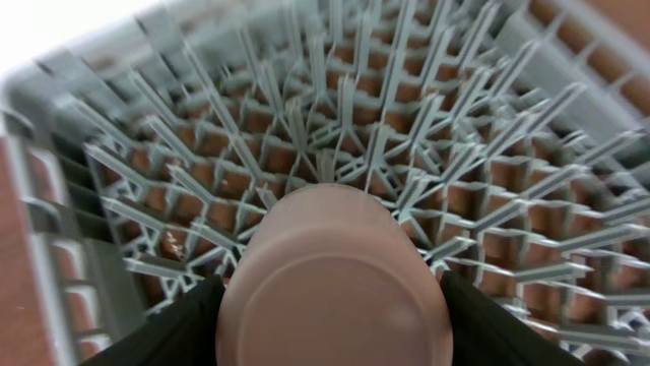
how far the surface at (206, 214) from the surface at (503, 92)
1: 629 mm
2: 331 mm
2: 331 mm
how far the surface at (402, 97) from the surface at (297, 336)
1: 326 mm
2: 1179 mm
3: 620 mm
1: 326 mm
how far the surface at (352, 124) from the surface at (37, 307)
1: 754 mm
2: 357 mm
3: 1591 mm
2: 357 mm
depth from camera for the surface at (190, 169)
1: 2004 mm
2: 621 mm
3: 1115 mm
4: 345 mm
4: 345 mm
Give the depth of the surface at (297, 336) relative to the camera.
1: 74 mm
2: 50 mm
1: 74 mm
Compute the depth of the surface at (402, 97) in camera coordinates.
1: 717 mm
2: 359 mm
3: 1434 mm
2: 359 mm
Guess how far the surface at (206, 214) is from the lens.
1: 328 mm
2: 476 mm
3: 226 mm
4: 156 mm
1: 328 mm
